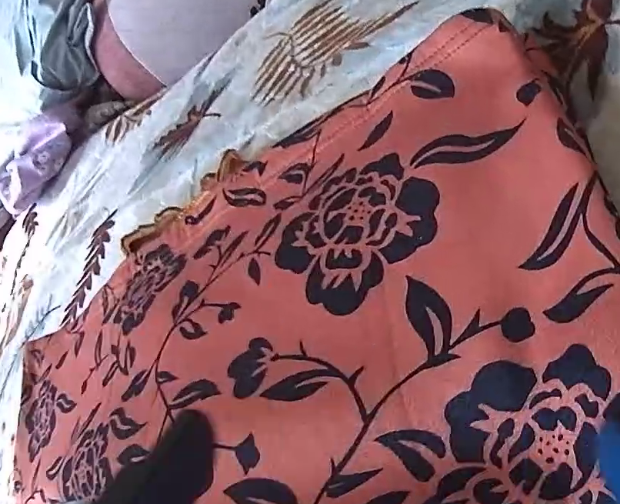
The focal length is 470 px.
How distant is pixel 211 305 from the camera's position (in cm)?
23.3

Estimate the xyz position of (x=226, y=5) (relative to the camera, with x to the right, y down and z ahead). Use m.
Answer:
(-0.122, -0.322, 0.558)

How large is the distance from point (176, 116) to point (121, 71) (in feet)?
0.710

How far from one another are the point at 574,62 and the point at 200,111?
38.1 cm

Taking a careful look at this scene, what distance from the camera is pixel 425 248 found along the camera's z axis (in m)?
0.172

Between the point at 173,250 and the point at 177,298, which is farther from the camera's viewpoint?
the point at 173,250

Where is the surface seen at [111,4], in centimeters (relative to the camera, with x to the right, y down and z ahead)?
(-31.2, -36.5, 59.5)

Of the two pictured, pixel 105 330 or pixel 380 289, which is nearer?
pixel 380 289

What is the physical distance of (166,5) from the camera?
570 millimetres

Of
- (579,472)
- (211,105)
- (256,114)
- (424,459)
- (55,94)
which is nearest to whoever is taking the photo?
(579,472)

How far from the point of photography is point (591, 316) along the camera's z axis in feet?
0.396

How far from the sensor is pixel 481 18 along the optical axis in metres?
0.206

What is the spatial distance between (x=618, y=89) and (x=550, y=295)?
0.117 metres

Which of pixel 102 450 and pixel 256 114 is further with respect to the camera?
pixel 256 114

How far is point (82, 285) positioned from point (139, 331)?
10.32 inches

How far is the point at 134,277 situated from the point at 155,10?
1.422ft

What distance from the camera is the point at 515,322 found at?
0.452ft

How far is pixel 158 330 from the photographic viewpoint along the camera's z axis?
0.254 meters

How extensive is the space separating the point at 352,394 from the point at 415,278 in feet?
0.157

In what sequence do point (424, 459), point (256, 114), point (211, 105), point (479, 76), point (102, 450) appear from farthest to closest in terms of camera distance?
point (211, 105) → point (256, 114) → point (102, 450) → point (479, 76) → point (424, 459)

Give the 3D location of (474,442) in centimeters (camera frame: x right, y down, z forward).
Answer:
(4.8, 5.7, 12.7)

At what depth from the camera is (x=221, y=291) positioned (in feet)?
0.773

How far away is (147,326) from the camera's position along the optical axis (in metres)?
0.267
